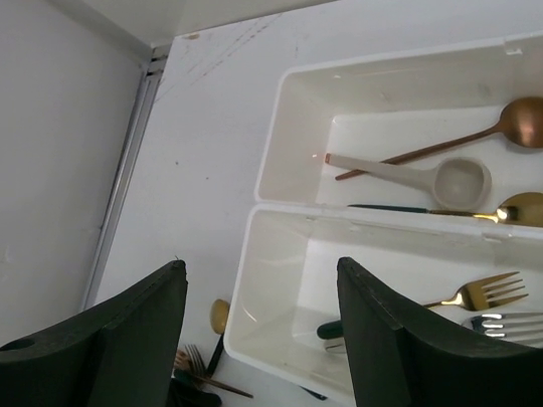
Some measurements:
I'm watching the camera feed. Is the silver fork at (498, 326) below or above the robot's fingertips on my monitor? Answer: In the image, the silver fork at (498, 326) is below the robot's fingertips.
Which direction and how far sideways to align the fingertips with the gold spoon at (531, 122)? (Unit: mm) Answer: Best guess: 216 millimetres to the right.
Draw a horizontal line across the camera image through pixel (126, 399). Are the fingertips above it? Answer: Yes.
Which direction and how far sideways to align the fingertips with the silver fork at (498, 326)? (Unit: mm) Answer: Best guess: 182 millimetres to the right.
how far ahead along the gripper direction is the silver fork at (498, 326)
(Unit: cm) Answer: 5.1 centimetres from the fingertips.
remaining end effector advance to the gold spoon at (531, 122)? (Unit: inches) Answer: Around 7.2 inches to go.
